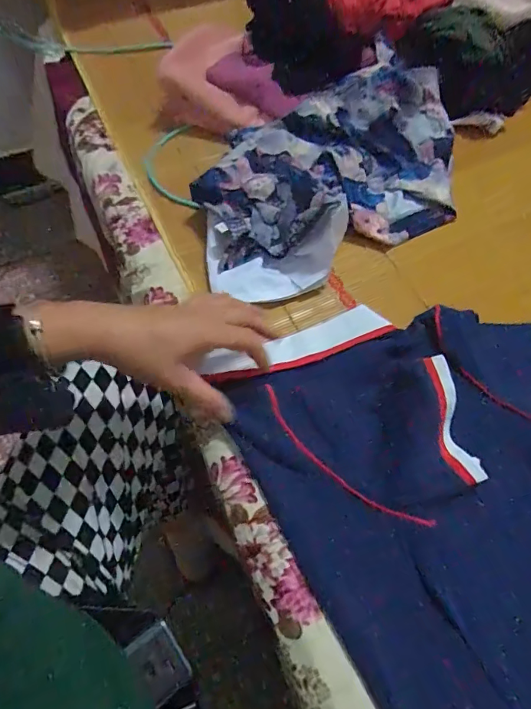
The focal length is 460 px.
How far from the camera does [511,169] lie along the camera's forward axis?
2.175 ft

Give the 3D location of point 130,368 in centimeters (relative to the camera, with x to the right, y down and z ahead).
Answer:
(-10.7, 1.1, 36.6)

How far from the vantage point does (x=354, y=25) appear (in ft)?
2.109

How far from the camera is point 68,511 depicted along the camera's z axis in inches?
17.45

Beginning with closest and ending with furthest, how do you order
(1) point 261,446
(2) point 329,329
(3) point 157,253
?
(1) point 261,446
(2) point 329,329
(3) point 157,253

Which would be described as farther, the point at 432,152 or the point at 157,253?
the point at 432,152

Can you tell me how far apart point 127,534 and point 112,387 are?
0.510ft

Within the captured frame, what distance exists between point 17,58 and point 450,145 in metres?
0.714

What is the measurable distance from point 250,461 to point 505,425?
0.251 m

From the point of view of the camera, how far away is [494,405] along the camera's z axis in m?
0.458

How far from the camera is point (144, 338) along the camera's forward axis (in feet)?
1.180

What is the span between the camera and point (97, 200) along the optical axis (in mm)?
636

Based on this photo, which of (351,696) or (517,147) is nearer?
(351,696)

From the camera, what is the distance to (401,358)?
1.532ft

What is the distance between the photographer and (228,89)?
678 millimetres

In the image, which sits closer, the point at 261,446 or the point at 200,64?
the point at 261,446

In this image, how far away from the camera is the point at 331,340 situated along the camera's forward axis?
49.7 centimetres

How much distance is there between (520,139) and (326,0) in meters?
0.347

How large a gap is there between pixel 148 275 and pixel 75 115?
0.331m

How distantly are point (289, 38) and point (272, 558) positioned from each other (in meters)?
0.662

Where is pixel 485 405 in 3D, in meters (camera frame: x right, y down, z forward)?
(0.217, 0.050, 0.455)

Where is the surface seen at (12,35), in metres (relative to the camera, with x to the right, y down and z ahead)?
(-0.418, -0.525, 0.761)

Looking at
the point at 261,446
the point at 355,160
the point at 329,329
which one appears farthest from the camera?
the point at 355,160
